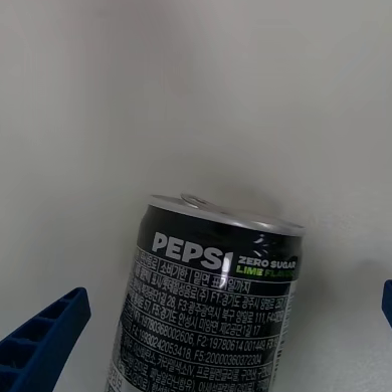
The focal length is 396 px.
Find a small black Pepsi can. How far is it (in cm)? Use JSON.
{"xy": [201, 353], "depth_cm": 10.3}
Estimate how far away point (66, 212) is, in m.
0.153
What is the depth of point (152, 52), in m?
0.157
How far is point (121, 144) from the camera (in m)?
0.155
